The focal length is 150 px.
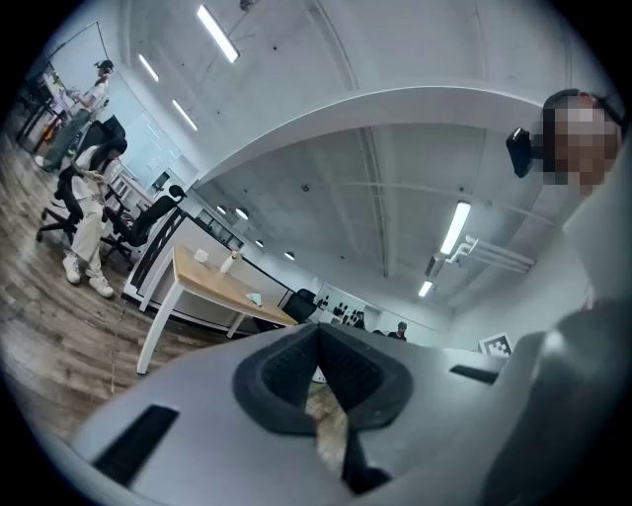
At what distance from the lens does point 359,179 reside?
8.636 ft

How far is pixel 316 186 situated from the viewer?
340.9cm

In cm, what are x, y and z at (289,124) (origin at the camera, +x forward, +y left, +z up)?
(111.2, 24.3, 115.5)

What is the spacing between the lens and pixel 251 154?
1.788 metres

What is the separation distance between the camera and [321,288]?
21.053 ft

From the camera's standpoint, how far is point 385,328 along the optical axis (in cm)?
468.3

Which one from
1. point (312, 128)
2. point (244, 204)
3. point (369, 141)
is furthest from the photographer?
point (244, 204)

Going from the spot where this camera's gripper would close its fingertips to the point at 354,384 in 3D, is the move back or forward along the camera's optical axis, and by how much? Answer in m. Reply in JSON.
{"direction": "back", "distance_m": 0.045}

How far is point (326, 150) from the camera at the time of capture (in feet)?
8.126

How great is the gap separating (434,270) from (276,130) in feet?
11.648

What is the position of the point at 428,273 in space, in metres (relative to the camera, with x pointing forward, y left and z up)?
(2.860, -2.497, -0.518)

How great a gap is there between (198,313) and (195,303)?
13.8 cm

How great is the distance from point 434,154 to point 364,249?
129.79 inches

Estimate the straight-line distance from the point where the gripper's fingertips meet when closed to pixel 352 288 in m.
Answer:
6.009

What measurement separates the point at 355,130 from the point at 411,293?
17.814 ft

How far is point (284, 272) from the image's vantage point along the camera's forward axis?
6.752 m

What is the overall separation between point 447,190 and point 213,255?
3.261m

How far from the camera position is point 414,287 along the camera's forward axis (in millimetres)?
4722

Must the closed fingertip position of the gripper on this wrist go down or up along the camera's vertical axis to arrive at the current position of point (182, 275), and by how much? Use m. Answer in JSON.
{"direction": "down", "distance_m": 0.067}

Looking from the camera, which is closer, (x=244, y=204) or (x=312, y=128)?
(x=312, y=128)

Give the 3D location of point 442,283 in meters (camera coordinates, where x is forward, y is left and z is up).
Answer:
(3.357, -3.507, -0.917)

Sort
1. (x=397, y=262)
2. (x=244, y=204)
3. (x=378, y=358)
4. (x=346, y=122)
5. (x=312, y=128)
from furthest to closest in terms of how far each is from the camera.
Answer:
1. (x=244, y=204)
2. (x=397, y=262)
3. (x=312, y=128)
4. (x=346, y=122)
5. (x=378, y=358)

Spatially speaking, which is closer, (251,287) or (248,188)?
(251,287)

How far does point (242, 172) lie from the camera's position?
4.282 meters

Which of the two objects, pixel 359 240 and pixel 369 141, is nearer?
pixel 369 141

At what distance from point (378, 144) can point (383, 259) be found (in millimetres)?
3405

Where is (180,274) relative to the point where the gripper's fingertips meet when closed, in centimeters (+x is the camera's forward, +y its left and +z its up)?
(44.8, 65.5, -6.1)
